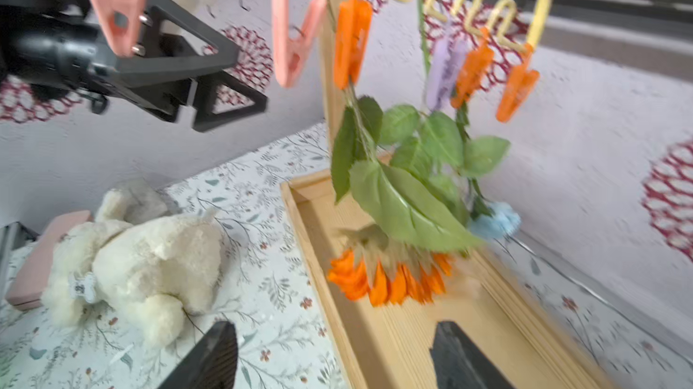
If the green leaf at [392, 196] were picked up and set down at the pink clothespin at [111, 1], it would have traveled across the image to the left.
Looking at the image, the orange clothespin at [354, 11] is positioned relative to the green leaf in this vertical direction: up.
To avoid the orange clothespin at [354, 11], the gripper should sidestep left.
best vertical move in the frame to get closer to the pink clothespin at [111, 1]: up
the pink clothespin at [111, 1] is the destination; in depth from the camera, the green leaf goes closer
